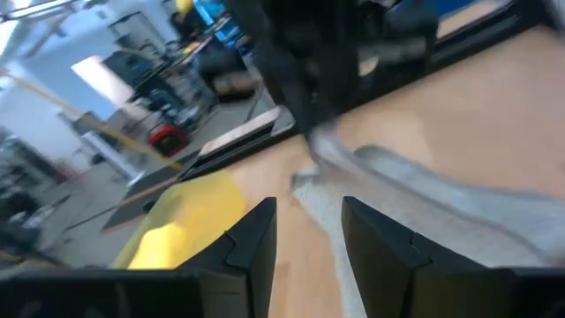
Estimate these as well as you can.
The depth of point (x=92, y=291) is 0.04 metres.
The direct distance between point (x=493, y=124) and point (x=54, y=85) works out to 5.17 metres.
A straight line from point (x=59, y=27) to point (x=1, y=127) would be 1.53 metres long.
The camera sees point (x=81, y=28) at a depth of 3.99 metres.
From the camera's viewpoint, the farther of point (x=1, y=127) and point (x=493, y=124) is point (x=1, y=127).
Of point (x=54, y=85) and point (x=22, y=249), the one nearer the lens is point (x=22, y=249).
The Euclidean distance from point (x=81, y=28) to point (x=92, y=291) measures 5.23 metres.
